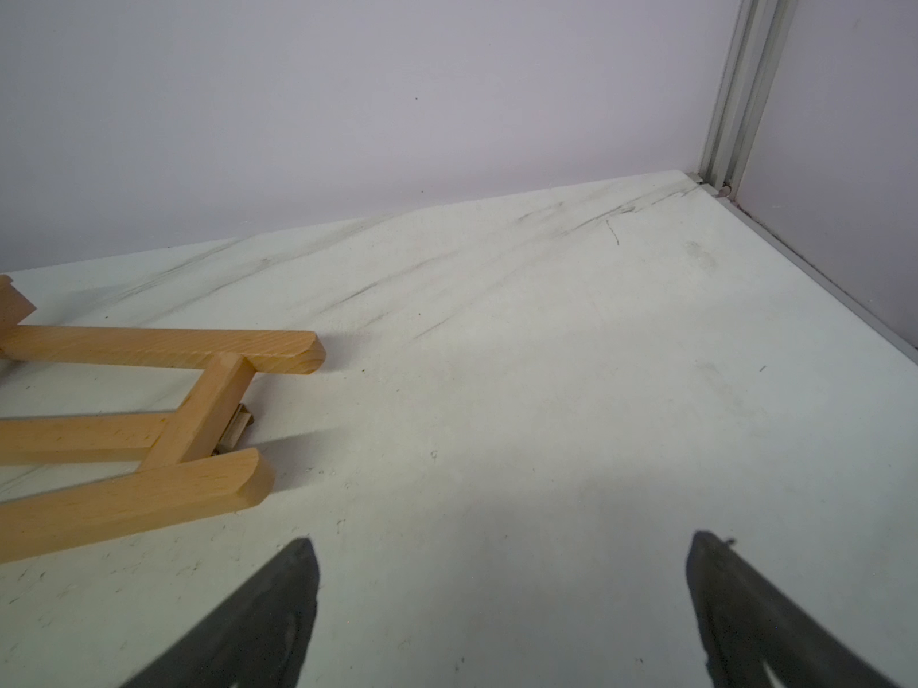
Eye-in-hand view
remaining stroke from the jaw tips to the easel (centimeters): 4.8
the easel side-to-side offset relative to the gripper (centimeters; positive means left): +12.2
